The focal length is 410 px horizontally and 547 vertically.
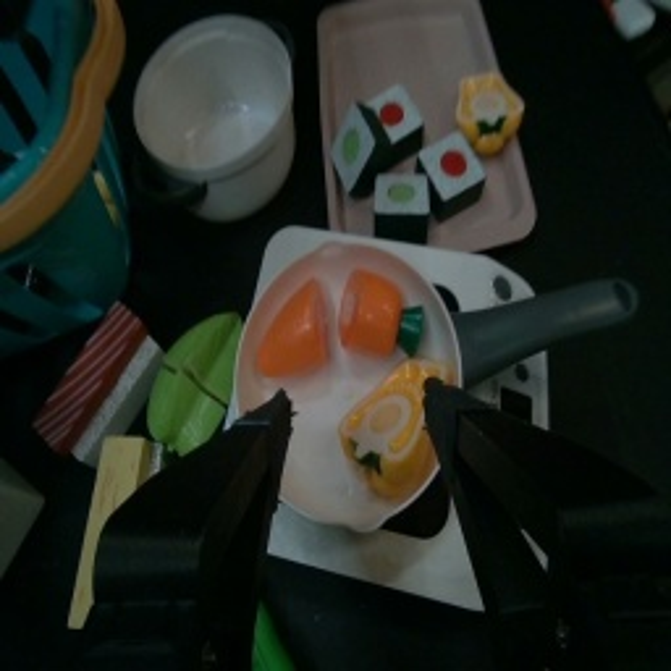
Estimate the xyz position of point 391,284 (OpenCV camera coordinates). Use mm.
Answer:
(30, -23, 228)

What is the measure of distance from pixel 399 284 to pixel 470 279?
5.4cm

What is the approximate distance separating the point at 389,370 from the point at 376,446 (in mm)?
44

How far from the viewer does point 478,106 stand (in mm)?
308

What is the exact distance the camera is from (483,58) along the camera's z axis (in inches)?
13.54

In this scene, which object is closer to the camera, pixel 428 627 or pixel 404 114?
pixel 428 627

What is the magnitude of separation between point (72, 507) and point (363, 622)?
0.611 ft

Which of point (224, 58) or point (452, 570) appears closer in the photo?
point (452, 570)

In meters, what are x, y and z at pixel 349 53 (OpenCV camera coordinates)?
(0.012, -0.192, 0.367)

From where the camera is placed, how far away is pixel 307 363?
0.737 feet

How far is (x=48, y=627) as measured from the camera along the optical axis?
0.234m

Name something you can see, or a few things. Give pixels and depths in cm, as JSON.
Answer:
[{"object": "white bowl", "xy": [218, 103], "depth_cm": 34.3}, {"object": "green pea pod", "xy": [190, 376], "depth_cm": 23.7}, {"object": "white pan", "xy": [313, 460], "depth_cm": 21.0}, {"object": "butter stick", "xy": [119, 473], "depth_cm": 22.7}]

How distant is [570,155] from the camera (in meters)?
0.317

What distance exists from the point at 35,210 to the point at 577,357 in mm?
306

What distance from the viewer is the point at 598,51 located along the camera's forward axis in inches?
13.72

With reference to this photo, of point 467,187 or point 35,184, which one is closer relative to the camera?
point 35,184

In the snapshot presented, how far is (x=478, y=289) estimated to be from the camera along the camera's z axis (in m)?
0.252

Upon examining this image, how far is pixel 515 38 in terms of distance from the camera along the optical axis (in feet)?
1.181
